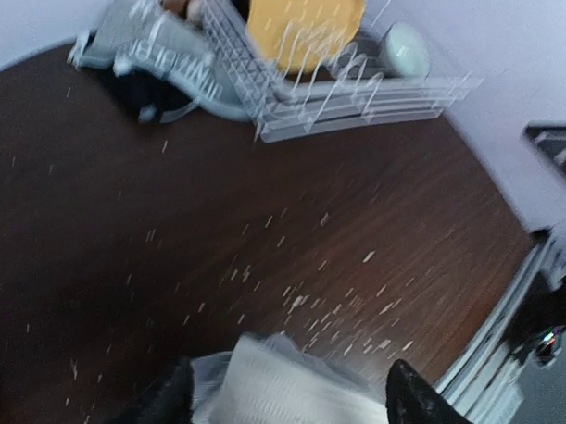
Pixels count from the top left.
Give me the range from the camera to pixel x=27, y=257. A rough figure will do.
Answer:
From the lens, pixel x=27, y=257 is about 0.25m away.
What's the camera depth reading for pixel x=83, y=326? A rough figure will do.
Answer:
In this image, the depth of pixel x=83, y=326 is roughly 0.24m.
Does pixel x=133, y=174 or pixel x=182, y=405 sit farther from the camera?
Answer:
Between pixel x=133, y=174 and pixel x=182, y=405, the greater distance from the camera belongs to pixel x=133, y=174.
closest to cam between pixel x=514, y=59 and pixel x=72, y=324?
Answer:
When pixel x=514, y=59 and pixel x=72, y=324 are compared by distance to the camera, the closer is pixel x=72, y=324.
Quick one: depth of pixel x=485, y=81? A rough figure will do.
Answer:
The depth of pixel x=485, y=81 is 0.51m.
Find the distance between pixel x=514, y=59 and pixel x=72, y=324. A rough figure will do.
Answer:
A straight line from pixel x=514, y=59 to pixel x=72, y=324 would be 0.78m long.
